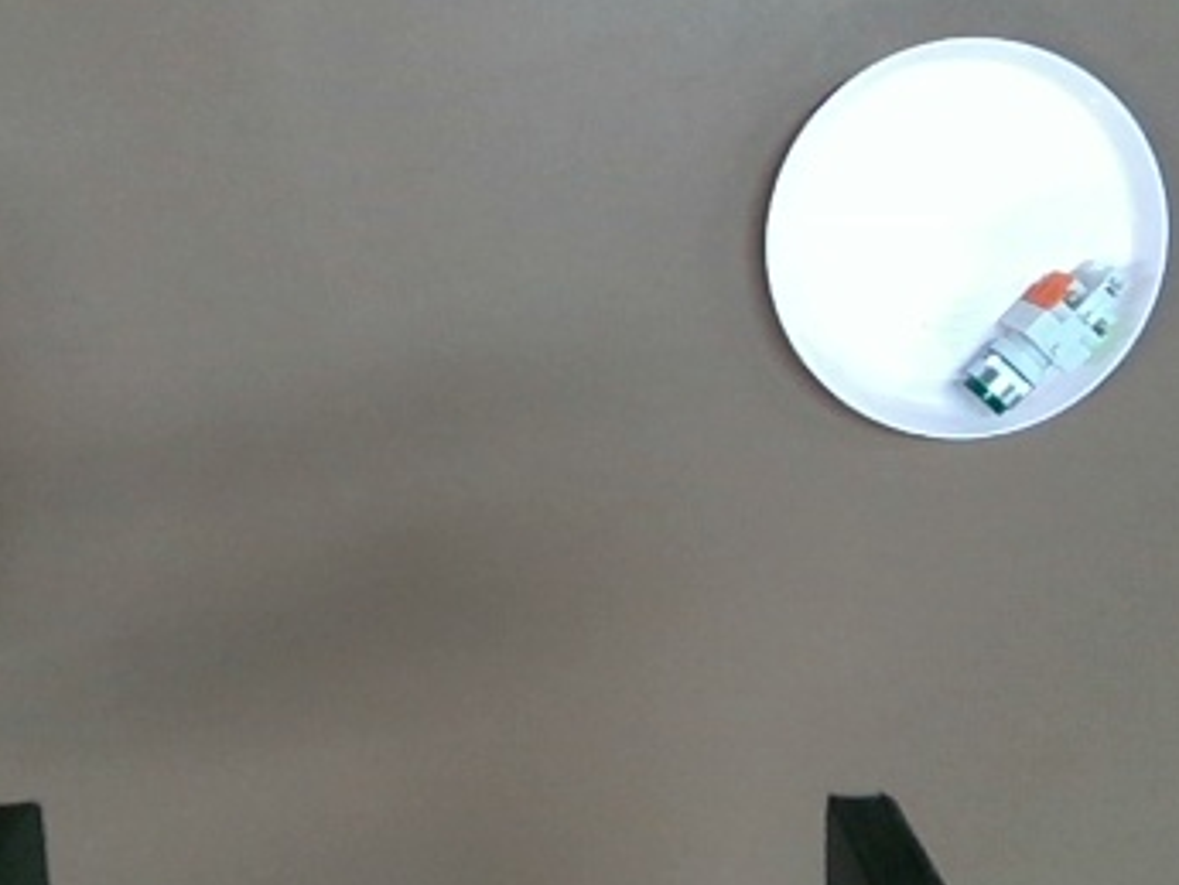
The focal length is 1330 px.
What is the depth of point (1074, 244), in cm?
61.9
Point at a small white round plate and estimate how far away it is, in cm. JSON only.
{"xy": [968, 169], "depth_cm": 61.5}
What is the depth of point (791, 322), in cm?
61.9
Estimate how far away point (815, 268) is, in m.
0.622
